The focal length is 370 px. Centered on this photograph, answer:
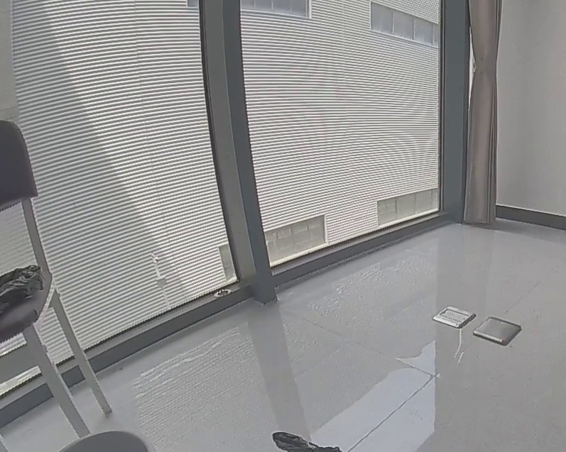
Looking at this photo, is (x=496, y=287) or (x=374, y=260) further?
(x=374, y=260)

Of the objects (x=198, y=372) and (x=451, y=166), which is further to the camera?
(x=451, y=166)

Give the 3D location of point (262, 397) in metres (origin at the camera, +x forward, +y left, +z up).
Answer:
(0.920, 0.075, -0.433)

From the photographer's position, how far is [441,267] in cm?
156.8

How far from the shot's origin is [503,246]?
173.2 centimetres

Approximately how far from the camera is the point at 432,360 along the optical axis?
0.911 metres

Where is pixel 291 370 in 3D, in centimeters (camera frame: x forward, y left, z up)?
(101.1, -0.8, -40.0)

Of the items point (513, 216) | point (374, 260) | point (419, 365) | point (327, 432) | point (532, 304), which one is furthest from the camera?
point (513, 216)

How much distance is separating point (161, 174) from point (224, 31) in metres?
0.523

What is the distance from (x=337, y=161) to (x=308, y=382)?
46.55 inches

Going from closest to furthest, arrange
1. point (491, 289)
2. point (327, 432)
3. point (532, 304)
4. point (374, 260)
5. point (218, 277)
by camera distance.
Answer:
point (327, 432)
point (532, 304)
point (491, 289)
point (218, 277)
point (374, 260)

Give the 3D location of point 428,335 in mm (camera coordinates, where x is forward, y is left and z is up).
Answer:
(1033, -434, -328)

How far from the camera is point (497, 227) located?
2.090 meters

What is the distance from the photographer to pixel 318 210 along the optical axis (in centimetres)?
182.9

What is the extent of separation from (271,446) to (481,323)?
0.763m

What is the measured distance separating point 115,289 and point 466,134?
2.021 meters

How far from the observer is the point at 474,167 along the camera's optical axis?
2.113m

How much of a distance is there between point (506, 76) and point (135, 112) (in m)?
2.082

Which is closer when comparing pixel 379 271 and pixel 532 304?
pixel 532 304

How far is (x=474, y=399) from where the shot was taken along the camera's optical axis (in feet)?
2.342

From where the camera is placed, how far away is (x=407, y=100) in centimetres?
206.8

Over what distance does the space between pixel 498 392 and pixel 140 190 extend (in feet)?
4.319

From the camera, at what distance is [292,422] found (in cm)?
80.3
